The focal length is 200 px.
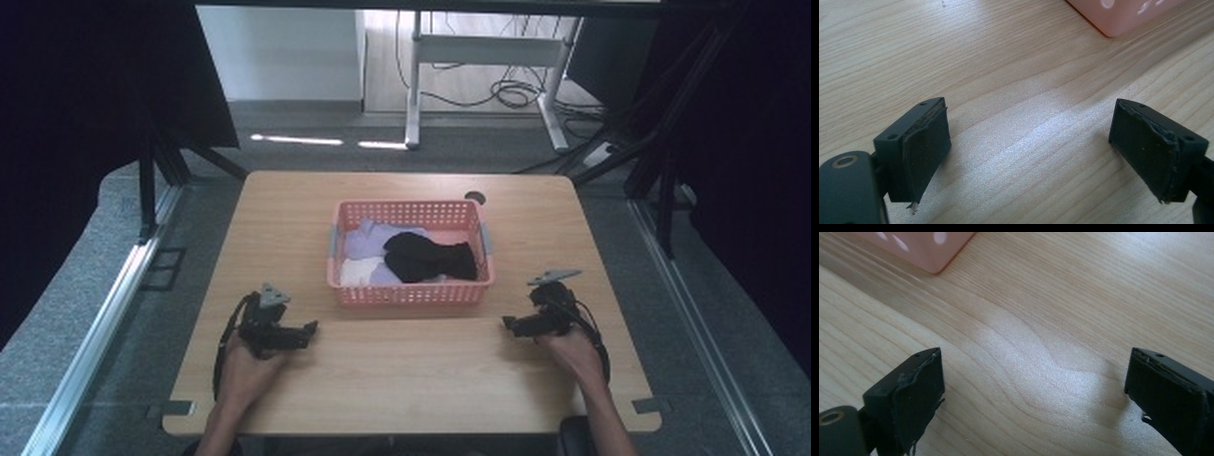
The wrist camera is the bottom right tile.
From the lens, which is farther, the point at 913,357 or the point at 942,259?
the point at 942,259

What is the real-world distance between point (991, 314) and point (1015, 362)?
0.102 ft

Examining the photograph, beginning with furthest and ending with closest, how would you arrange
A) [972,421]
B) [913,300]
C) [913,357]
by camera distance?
[913,300], [972,421], [913,357]

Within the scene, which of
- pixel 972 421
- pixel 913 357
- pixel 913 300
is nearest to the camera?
pixel 913 357

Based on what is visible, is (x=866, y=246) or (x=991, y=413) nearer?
(x=991, y=413)

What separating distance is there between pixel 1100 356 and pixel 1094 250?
0.070 metres

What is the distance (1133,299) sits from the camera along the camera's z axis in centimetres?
11.8

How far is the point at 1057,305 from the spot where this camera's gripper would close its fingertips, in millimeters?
33

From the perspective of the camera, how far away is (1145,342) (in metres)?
0.109

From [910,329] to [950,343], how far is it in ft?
0.082

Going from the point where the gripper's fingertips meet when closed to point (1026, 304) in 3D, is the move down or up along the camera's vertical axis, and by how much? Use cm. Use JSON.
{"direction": "up", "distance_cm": 2.9}

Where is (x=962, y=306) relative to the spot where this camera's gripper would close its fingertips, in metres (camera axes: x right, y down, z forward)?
(-0.040, -0.028, 0.005)

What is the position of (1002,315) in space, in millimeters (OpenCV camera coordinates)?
(-7, -16, 115)

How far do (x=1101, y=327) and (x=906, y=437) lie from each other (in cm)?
10.3

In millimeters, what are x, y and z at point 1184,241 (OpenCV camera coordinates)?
(109, -66, 130)

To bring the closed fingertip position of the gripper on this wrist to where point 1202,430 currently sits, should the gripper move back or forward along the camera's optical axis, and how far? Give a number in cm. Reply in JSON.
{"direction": "back", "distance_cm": 5.6}

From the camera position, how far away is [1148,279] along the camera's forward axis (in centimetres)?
12.2

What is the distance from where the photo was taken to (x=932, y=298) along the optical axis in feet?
0.392

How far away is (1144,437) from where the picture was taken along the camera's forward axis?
0.311 feet

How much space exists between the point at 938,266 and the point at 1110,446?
13.1 centimetres

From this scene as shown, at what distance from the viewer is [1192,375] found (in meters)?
0.063

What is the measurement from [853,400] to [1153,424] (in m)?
0.136

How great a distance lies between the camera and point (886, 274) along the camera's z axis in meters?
0.125

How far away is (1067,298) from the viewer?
0.118 meters

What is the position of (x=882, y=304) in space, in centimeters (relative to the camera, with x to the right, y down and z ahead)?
(-7.9, -2.3, 11.9)

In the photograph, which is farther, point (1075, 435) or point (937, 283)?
point (937, 283)

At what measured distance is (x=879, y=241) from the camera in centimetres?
12.0
